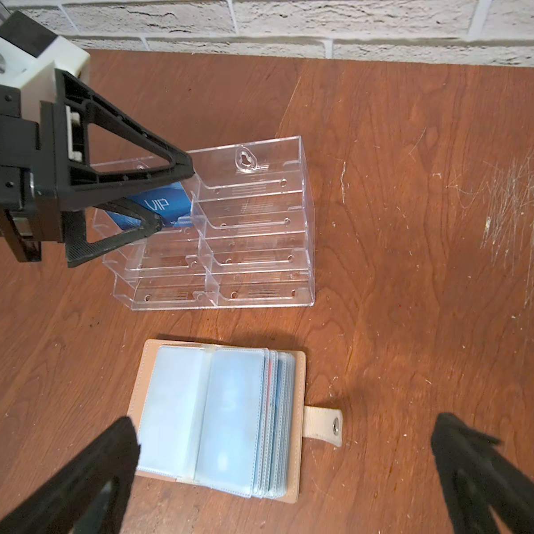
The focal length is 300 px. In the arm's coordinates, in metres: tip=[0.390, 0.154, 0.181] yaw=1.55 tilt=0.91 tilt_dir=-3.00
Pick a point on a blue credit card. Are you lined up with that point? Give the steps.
Blue credit card: pixel (166, 201)
Spot straight below the gripper: (330, 419)
Error right in the image ≈ -0.118 m
Error up in the image ≈ 0.150 m
Image right, in the arm's axes = (cos(yaw), sin(yaw)) = (cos(1.55), sin(1.55)) = (0.021, 1.000)
Image up, in the arm's axes = (-sin(yaw), cos(yaw)) = (-1.000, 0.021)
Move = error right × image right + error up × image up = -0.118 × (0.021, 1.000) + 0.150 × (-1.000, 0.021) = (-0.152, -0.115) m
Goal = tip + move = (0.390, 0.154) + (-0.152, -0.115) = (0.238, 0.039) m
Length of the move = √((-0.152)² + (-0.115)²) = 0.191 m
Lined up (within 0.02 m)? 0.191 ≥ 0.02, so no
